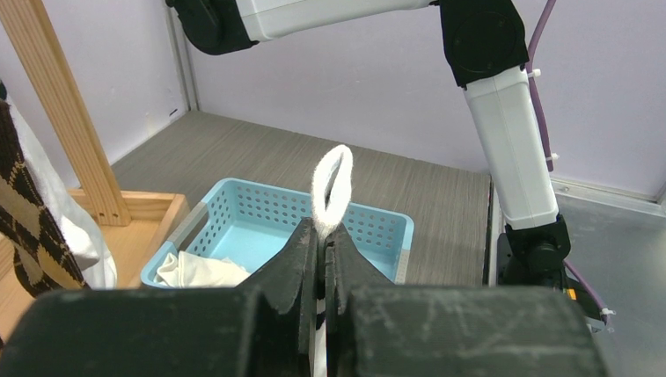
What depth does the camera see point <277, 109> at?
0.867 m.
What's the depth of point <379, 33> in this frame?
0.695 m.
which is nearer, point <89, 0> or point <245, 264>
Point <245, 264>.
